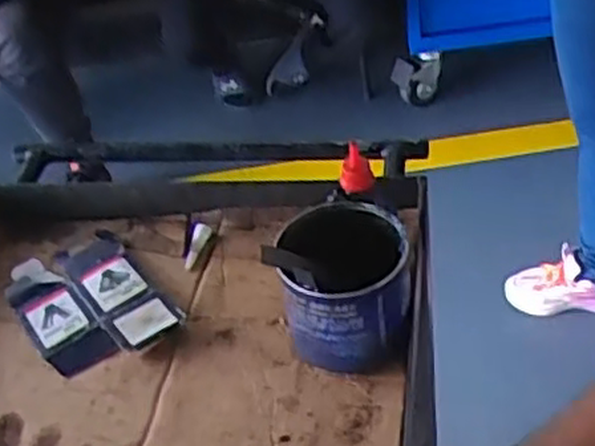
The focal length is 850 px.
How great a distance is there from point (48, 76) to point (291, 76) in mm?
724

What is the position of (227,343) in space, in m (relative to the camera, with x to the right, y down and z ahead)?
(-0.058, 0.100, 0.710)

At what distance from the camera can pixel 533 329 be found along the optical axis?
173.5 centimetres

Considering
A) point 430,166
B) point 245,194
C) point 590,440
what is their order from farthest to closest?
point 430,166, point 245,194, point 590,440

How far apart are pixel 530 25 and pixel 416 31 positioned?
0.937 ft

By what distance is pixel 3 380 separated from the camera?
0.713 metres

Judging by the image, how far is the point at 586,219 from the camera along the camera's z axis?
1564 mm

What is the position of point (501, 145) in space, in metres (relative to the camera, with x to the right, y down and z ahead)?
(0.500, -0.191, 2.061)

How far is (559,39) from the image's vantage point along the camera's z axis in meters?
1.239

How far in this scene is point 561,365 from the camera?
174.8cm

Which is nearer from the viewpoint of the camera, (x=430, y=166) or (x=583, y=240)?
(x=583, y=240)

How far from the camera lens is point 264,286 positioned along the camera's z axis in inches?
29.31

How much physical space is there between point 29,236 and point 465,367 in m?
1.121

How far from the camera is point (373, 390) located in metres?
0.653

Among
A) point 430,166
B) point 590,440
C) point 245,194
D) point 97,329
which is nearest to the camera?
point 590,440

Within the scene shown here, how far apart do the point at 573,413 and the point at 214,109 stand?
2.070 metres

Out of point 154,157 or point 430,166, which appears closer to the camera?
point 154,157

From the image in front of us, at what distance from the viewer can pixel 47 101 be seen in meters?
1.837

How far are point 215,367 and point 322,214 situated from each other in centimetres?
15.3

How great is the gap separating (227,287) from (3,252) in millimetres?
234

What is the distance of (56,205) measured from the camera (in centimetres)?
84.6

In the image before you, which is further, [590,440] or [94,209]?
[94,209]

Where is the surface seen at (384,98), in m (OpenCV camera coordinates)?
(0.240, -0.342, 2.329)
